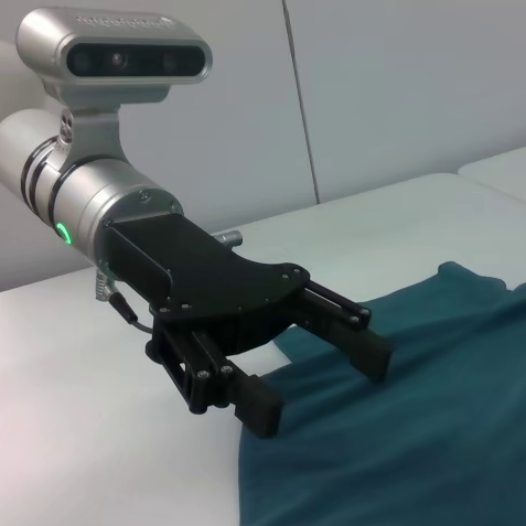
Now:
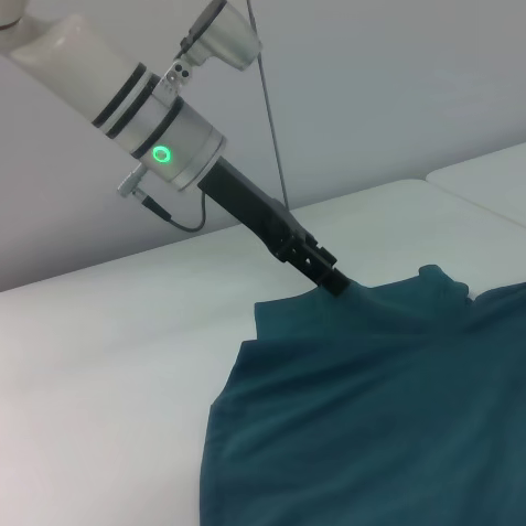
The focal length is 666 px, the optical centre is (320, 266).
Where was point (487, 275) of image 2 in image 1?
[525, 266]
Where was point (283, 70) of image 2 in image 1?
[316, 65]
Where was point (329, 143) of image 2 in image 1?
[360, 138]
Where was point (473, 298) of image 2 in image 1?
[512, 289]
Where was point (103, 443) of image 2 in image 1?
[145, 425]
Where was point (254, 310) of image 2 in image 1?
hidden
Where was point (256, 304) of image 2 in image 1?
hidden
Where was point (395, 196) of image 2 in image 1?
[427, 190]
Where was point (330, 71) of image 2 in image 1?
[362, 66]
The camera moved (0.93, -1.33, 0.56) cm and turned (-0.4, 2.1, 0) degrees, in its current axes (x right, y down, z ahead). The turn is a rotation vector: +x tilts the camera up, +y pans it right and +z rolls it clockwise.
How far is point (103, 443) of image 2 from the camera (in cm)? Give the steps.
In image 1: (145, 425)
Lens distortion: small
Corrected for the turn = (145, 425) rotated by (0.4, -2.1, 0) degrees = (119, 422)
Parallax in y = 422 − 443 = -21 px
Pixels from centre = 422 − 266 = 156 px
Depth = (focal length × move down − pixels from centre × move ahead) / parallax = (666 × (-1.33) − 156 × 0.56) / (-21) = (-885.78 − 87.36) / (-21) = -973.14 / (-21) = 46.3 cm
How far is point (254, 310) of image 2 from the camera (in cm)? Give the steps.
In image 1: hidden, so can't triangulate
Estimated depth ≈ 60.8 cm
